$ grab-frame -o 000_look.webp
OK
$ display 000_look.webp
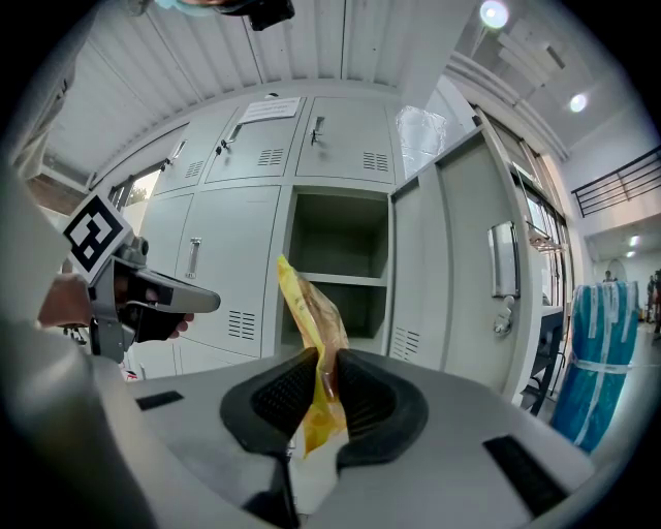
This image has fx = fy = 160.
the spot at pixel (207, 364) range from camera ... 0.300 metres.
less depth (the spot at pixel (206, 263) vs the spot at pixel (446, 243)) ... The spot at pixel (446, 243).
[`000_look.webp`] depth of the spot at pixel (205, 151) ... 0.377 metres.
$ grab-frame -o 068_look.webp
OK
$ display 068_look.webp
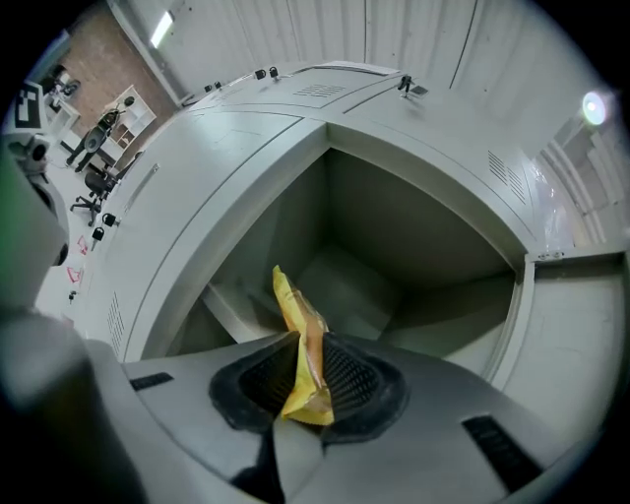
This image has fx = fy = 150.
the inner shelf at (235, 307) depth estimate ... 0.151 metres.
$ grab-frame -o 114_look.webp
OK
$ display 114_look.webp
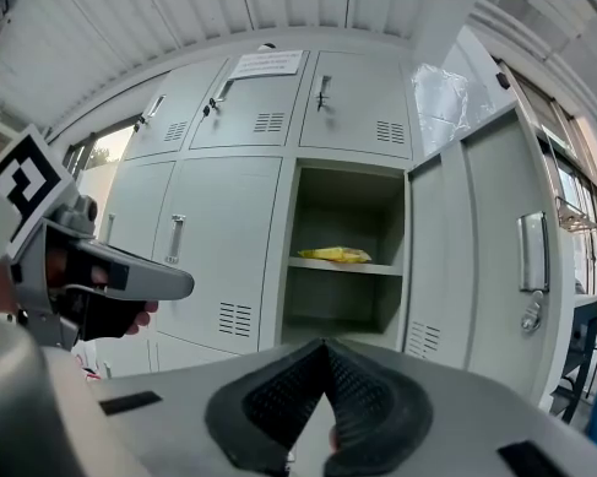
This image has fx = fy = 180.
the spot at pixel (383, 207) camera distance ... 0.632 metres.
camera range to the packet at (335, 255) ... 0.375 metres.
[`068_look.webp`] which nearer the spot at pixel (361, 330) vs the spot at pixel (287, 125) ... The spot at pixel (287, 125).
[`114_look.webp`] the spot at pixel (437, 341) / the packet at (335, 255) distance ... 0.246 metres.
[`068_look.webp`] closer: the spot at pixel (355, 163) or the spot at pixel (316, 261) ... The spot at pixel (355, 163).
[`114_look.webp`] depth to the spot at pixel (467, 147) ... 0.203 metres.
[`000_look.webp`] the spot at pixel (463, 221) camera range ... 0.186 metres.
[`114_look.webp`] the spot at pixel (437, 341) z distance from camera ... 0.220 metres.
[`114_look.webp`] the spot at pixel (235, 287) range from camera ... 0.353 metres.
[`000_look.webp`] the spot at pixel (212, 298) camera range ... 0.156 metres.
